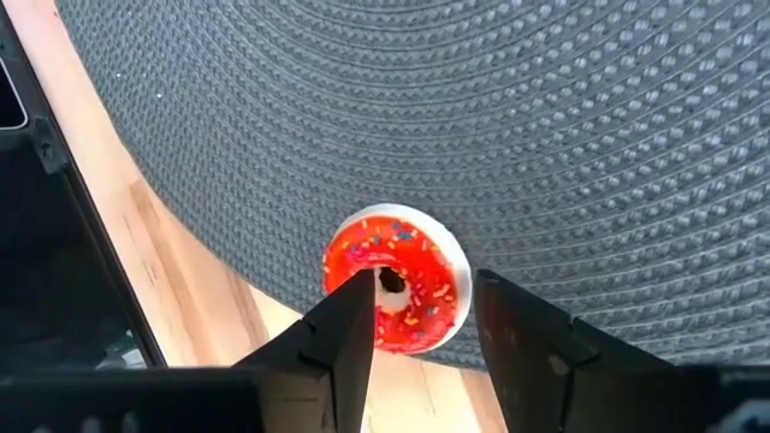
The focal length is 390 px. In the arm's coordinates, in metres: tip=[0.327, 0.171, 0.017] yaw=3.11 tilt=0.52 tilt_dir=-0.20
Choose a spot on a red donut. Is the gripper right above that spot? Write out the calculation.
Red donut: pixel (414, 260)
Going straight down, the gripper lands at: (428, 284)
Gap right in the image ≈ -0.003 m
Gap up in the image ≈ 0.007 m
Image right, in the arm's axes = (cos(yaw), sin(yaw)) = (cos(3.11), sin(3.11)) = (-1.000, 0.032)
Image up, in the arm's axes = (-sin(yaw), cos(yaw)) = (-0.032, -1.000)
Move = gap right × image right + gap up × image up = -0.003 × (-1.000, 0.032) + 0.007 × (-0.032, -1.000) = (0.003, -0.007) m
Goal = tip + move = (0.327, 0.171) + (0.003, -0.007) = (0.330, 0.164) m
Distance to move = √(0.003² + (-0.007)²) = 0.008 m
Lined up (within 0.02 m)? 0.008 < 0.02, so yes
